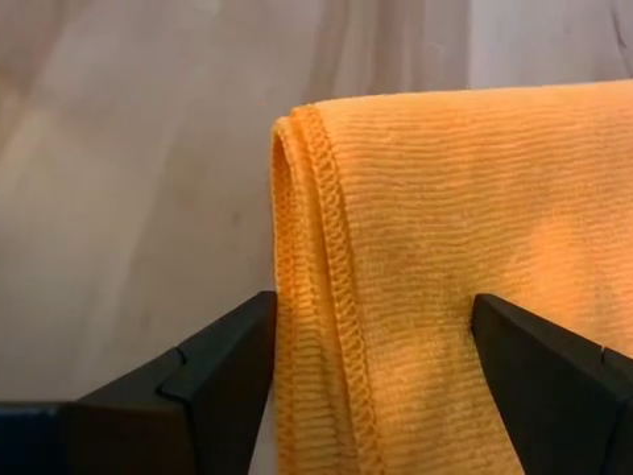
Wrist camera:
How far in the gripper's pointing direction does the towel near x=562, y=197 lie beyond the fingertips? I need it in mm. A rough figure will do.
17 mm

What is the two-direction offset between the gripper axis and the towel near x=562, y=197? I need it in mm. A rough figure will do.
right by 50 mm; up by 27 mm

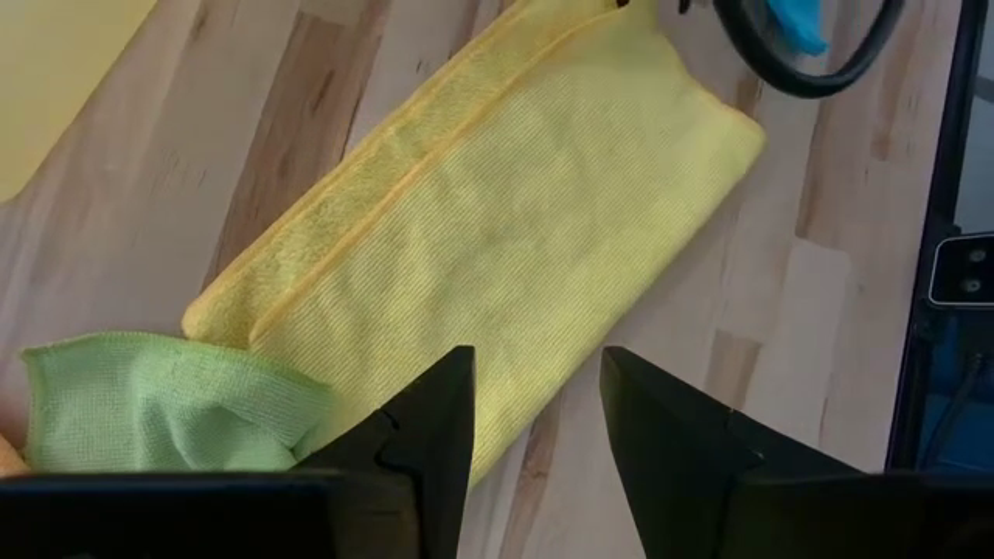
How far in the gripper's pointing direction does the yellow microfibre towel near x=525, y=219 lie beyond the fingertips? I need it in mm. A rough figure will do.
171 mm

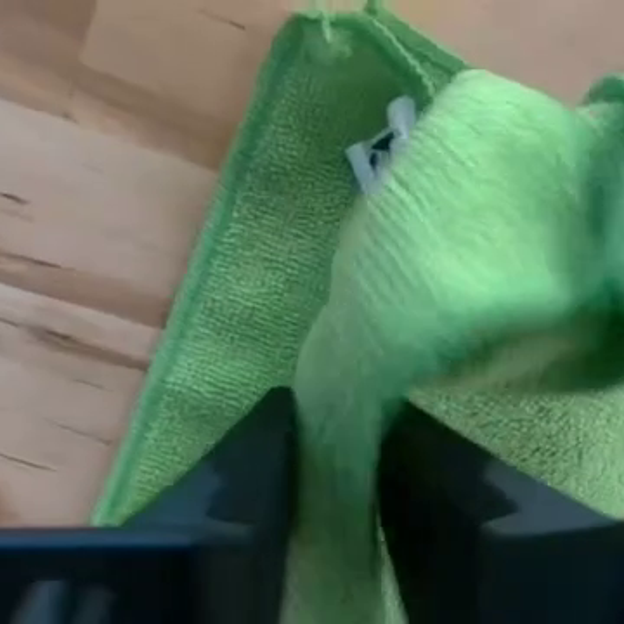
How far in the gripper's pointing direction does the green towel near x=614, y=286 lie beyond the fingertips? I need it in mm. A rough figure will do.
9 mm

